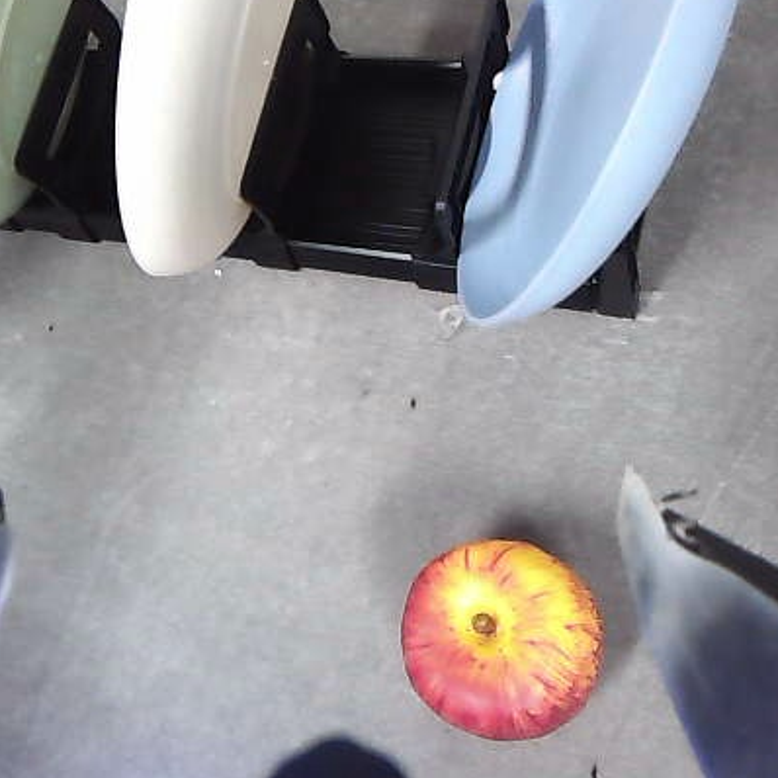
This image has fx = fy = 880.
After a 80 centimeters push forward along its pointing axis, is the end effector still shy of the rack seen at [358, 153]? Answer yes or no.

no

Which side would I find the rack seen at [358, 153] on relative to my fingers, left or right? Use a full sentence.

With respect to the fingers, the rack seen at [358, 153] is located on the right.

